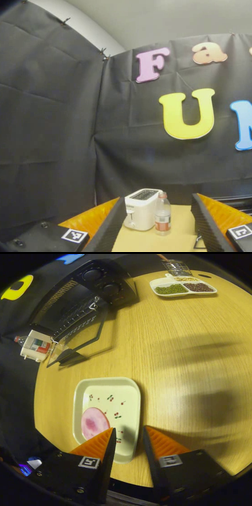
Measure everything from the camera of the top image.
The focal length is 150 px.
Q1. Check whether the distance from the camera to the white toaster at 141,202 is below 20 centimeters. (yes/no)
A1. no

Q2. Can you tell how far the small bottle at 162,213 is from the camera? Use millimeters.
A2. It's 419 millimeters away.

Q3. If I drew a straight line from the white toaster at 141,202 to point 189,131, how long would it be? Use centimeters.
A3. They're about 51.2 centimeters apart.

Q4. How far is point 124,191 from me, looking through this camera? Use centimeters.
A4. Point 124,191 sits about 92.5 centimeters away.

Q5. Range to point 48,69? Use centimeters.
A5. Close to 81.7 centimeters.

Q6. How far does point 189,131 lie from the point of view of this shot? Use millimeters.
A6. Roughly 760 millimeters.

